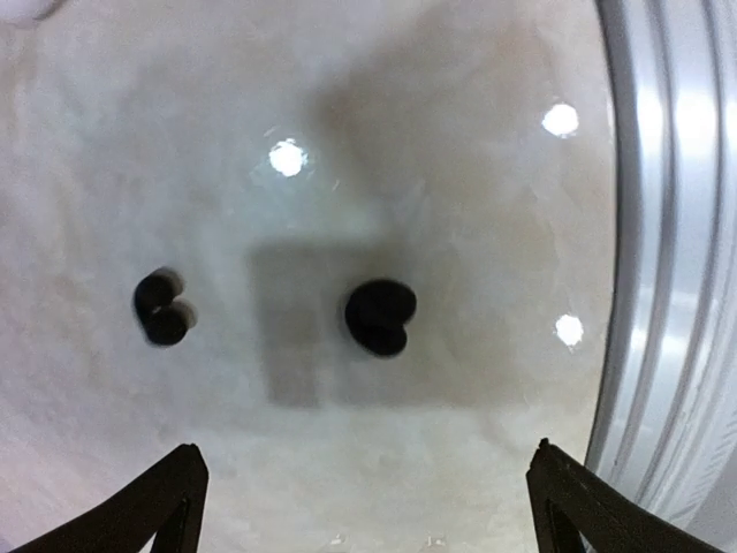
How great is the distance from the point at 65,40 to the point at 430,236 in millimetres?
151

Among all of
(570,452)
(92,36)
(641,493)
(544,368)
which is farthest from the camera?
(641,493)

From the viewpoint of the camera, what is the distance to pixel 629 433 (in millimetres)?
161

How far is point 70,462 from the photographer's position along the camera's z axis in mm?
188

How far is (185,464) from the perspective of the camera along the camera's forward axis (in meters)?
0.083

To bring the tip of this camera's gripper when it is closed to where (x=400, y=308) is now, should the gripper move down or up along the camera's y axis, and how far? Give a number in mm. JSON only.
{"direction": "up", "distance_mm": 41}

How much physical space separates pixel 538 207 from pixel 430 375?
2.87 inches

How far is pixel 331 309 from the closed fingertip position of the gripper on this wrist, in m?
0.059

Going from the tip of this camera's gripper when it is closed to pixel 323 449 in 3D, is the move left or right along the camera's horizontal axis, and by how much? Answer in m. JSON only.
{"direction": "left", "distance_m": 0.019}

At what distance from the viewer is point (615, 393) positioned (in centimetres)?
15.0

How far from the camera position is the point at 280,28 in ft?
0.326

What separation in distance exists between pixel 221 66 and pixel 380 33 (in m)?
0.049

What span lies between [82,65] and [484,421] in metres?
0.211

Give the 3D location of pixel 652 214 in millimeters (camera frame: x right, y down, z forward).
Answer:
(106, -21, 117)

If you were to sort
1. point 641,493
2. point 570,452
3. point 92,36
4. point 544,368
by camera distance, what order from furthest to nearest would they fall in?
point 641,493 → point 570,452 → point 544,368 → point 92,36

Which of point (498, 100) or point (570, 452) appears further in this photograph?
point (570, 452)

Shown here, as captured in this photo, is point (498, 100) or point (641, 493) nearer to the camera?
point (498, 100)

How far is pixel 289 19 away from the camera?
0.098m

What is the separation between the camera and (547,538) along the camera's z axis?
0.077m

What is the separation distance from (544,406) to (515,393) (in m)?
0.018

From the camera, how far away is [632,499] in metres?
0.188

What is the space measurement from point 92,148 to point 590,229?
17.9 centimetres

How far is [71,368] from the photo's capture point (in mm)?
153

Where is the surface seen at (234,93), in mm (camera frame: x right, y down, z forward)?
(-40, -54, 107)

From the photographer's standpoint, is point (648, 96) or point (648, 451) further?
point (648, 451)

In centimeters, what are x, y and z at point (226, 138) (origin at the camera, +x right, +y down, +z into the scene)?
(-4.3, -4.2, 11.3)

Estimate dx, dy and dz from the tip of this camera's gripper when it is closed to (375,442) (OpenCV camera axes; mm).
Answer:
(4, 22, 68)
